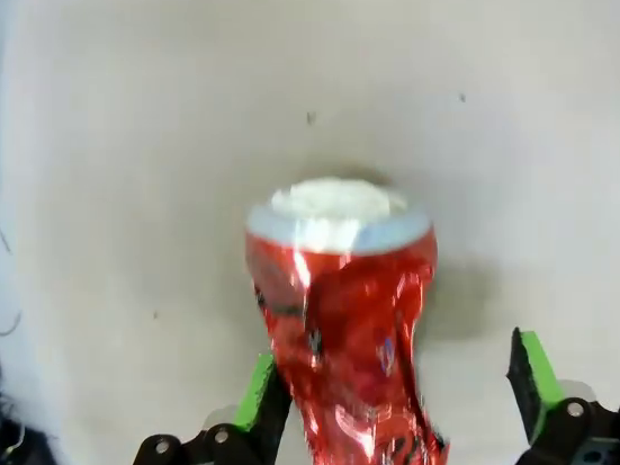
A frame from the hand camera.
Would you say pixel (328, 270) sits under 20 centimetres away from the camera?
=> yes
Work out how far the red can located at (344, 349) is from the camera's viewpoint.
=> about 10.5 centimetres
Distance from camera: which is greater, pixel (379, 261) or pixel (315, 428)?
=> pixel (315, 428)
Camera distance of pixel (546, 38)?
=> about 11.6 centimetres
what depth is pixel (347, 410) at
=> about 11.5 centimetres
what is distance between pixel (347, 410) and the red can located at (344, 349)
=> about 2.5 centimetres
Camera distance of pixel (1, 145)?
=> about 13.4 centimetres
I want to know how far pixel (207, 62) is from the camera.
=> about 12.4 centimetres
